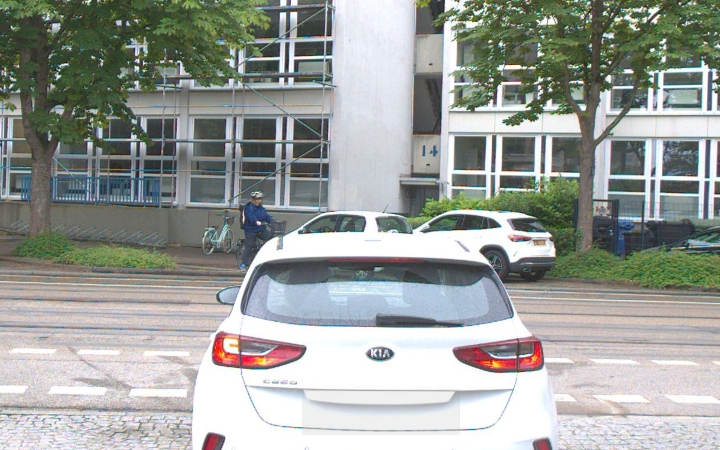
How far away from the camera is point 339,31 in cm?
2999

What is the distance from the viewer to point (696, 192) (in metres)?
34.9

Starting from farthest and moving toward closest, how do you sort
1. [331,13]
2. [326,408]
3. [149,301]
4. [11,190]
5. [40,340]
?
[11,190] > [331,13] > [149,301] > [40,340] > [326,408]

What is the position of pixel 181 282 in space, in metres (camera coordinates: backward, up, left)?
(-18.53, -1.09, 3.49)

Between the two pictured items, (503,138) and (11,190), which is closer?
(11,190)

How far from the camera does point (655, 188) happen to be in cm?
3534

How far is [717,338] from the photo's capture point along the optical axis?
42.3ft

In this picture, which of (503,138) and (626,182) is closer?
(626,182)

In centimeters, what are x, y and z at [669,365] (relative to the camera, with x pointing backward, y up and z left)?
(-1050, -143, -331)

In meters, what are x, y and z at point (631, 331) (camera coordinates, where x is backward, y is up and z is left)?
(-13.19, -1.37, -3.66)

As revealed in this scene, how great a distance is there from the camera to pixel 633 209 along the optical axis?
117ft

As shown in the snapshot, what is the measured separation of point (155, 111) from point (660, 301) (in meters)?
19.5

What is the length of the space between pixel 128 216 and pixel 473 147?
14942 millimetres

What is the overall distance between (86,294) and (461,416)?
11.9 meters

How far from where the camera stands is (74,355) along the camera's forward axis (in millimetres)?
9802

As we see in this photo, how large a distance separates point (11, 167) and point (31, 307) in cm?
2286

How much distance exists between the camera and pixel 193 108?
31725 millimetres

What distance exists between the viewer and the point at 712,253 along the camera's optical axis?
2256 centimetres

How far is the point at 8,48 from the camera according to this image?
2606cm

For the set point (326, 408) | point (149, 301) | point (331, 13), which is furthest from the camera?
point (331, 13)

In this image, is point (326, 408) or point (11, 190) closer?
point (326, 408)

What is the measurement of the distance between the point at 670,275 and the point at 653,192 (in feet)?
45.6

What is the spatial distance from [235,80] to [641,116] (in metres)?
15.2
